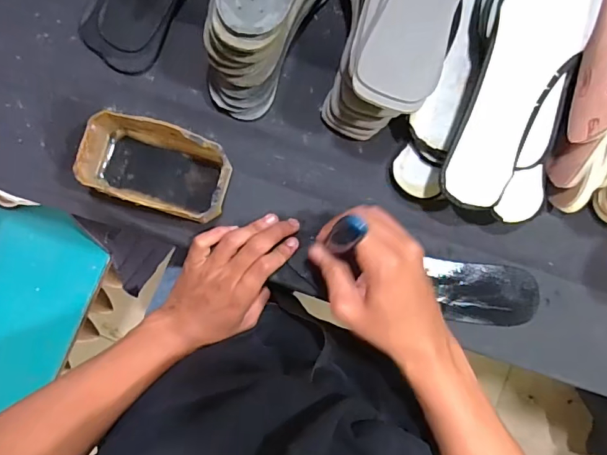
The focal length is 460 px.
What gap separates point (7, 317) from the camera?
2.238 ft

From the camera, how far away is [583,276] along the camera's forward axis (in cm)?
49.0

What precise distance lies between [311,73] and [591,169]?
275 mm

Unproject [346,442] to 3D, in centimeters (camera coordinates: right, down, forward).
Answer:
(3.0, 15.3, 32.7)

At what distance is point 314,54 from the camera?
18.95 inches

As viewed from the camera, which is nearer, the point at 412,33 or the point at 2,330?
the point at 412,33

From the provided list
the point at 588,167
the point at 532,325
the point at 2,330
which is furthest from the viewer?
the point at 2,330

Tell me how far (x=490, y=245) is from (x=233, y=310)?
0.882ft

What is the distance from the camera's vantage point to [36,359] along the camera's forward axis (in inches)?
26.95

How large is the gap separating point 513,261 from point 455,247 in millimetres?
62

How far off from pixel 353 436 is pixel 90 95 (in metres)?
0.387

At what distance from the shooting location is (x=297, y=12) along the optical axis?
42.9 cm

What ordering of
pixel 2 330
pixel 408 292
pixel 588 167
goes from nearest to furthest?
1. pixel 408 292
2. pixel 588 167
3. pixel 2 330

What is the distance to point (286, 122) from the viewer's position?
46.8cm

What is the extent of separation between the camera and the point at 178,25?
451 millimetres

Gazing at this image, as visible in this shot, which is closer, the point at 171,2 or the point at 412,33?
the point at 412,33

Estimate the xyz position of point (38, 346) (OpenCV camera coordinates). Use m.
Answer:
(-0.420, 0.189, 0.686)

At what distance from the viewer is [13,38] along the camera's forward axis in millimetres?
437

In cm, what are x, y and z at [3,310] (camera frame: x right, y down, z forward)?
(-47.5, 13.1, 68.1)

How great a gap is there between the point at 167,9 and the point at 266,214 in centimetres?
22.5

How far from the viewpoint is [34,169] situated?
441 mm

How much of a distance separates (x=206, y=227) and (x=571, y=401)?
4.182ft

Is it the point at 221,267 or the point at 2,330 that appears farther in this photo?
the point at 2,330
